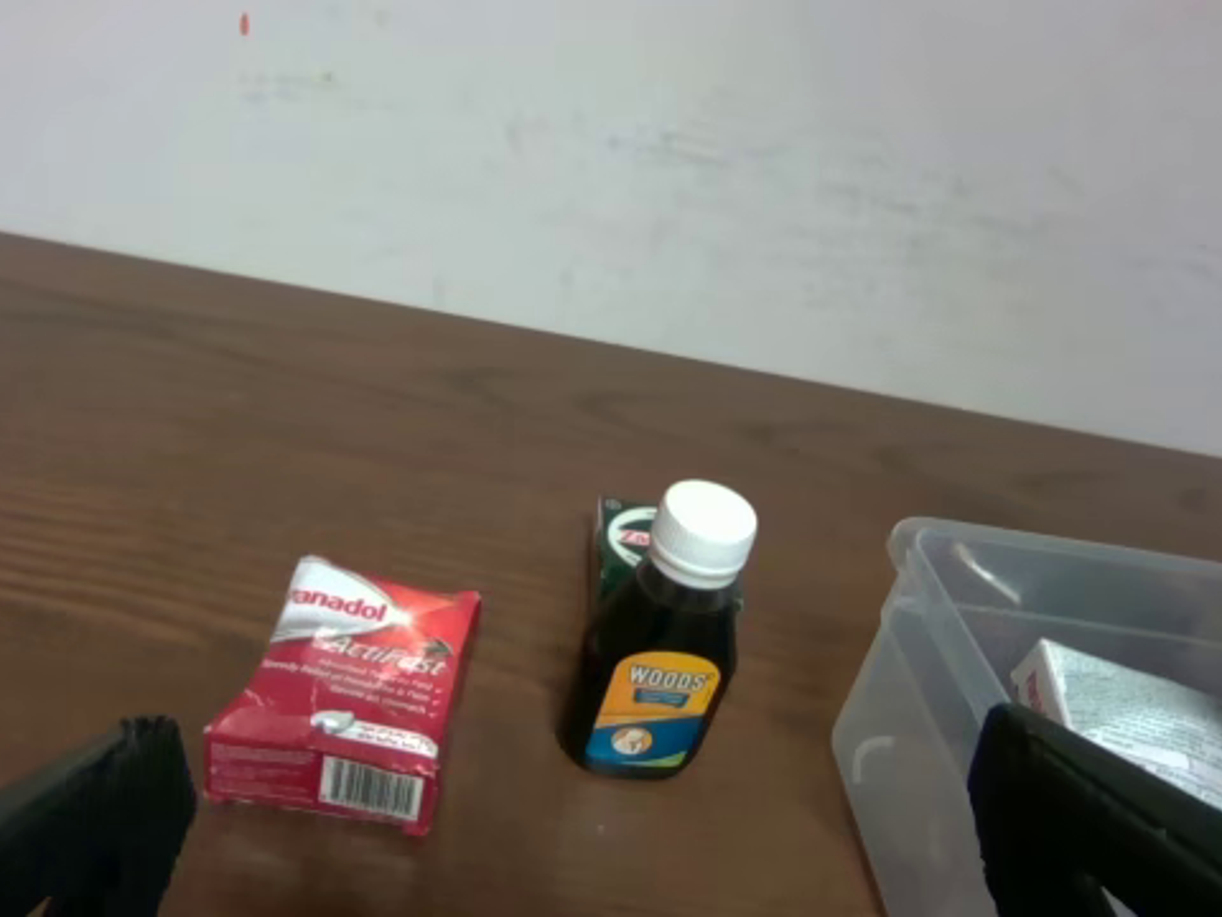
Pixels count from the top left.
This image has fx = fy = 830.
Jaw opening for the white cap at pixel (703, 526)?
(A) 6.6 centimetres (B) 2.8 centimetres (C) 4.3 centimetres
B

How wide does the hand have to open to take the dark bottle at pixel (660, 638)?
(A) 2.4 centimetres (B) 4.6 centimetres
B

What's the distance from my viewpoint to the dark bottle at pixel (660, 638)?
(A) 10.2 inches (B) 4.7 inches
A

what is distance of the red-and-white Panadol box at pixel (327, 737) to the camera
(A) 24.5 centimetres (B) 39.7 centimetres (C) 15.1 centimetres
A

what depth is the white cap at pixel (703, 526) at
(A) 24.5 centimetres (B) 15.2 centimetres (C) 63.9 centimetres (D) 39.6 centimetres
A

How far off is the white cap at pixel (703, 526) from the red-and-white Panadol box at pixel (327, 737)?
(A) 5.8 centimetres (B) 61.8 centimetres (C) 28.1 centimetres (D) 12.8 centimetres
D

